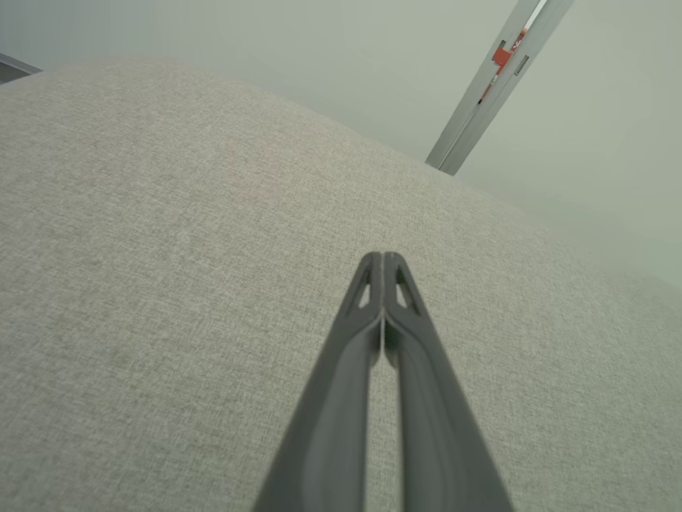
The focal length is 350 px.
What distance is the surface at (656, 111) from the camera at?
Seen from the camera, the surface at (656, 111) lies at a depth of 0.560 m.
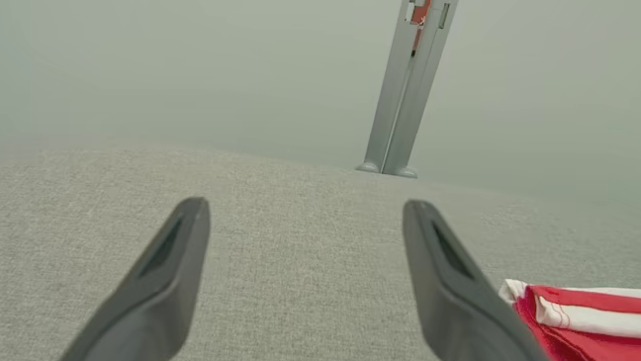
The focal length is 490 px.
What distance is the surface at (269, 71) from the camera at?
Seen from the camera, the surface at (269, 71) lies at a depth of 0.724 m.
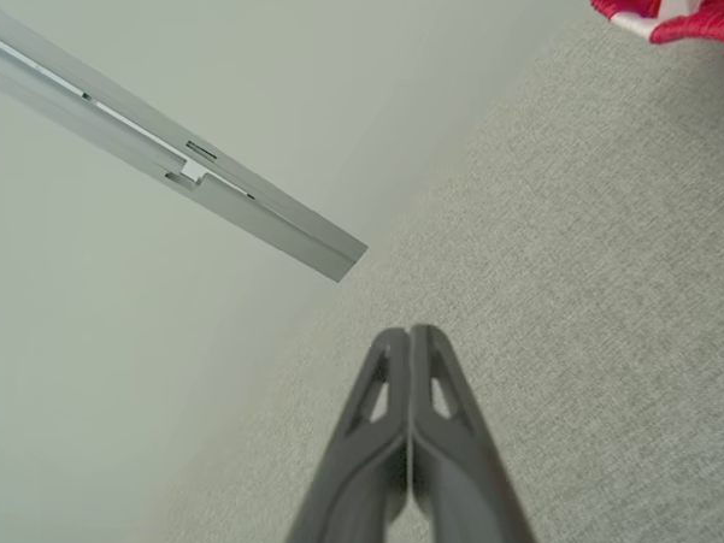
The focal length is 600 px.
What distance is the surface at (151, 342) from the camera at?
Seen from the camera, the surface at (151, 342) lies at a depth of 0.870 m.
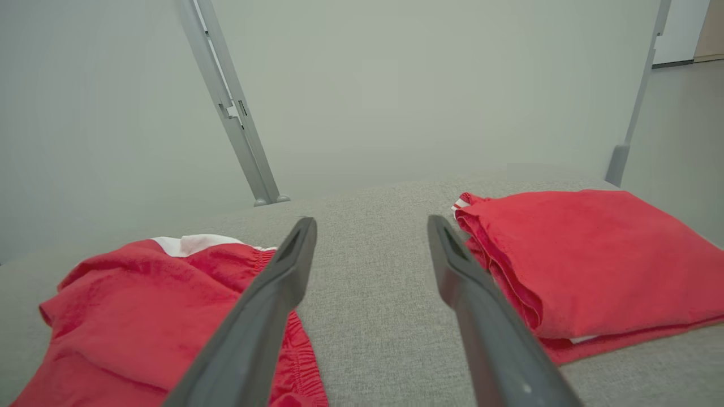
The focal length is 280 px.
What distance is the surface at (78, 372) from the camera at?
Seen from the camera, the surface at (78, 372) lies at a depth of 0.207 m.
